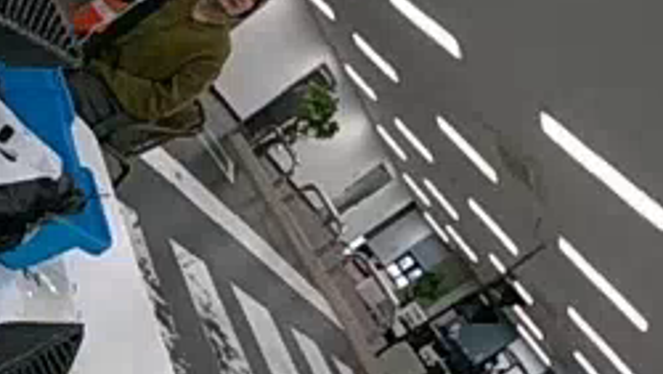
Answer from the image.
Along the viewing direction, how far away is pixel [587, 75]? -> About 380.9 centimeters
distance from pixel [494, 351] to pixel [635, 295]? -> About 294.9 centimeters
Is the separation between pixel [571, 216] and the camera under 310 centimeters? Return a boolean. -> False
